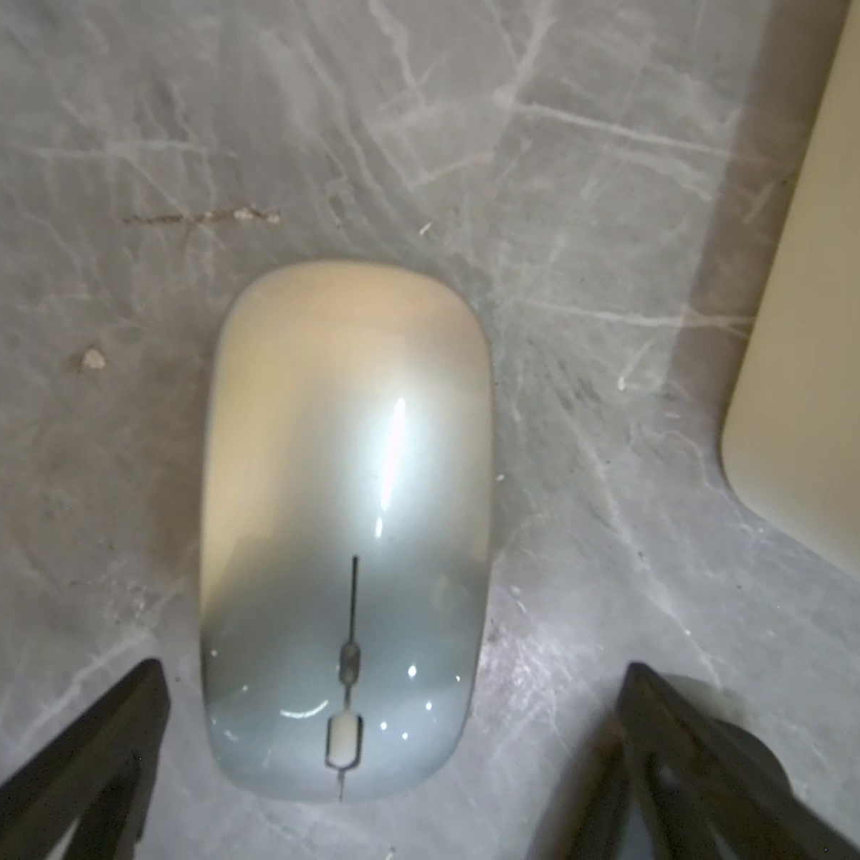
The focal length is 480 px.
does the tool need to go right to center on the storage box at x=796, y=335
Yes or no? Yes
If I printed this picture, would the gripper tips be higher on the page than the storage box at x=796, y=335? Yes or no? No
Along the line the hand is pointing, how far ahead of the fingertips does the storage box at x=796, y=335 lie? 1.4 in
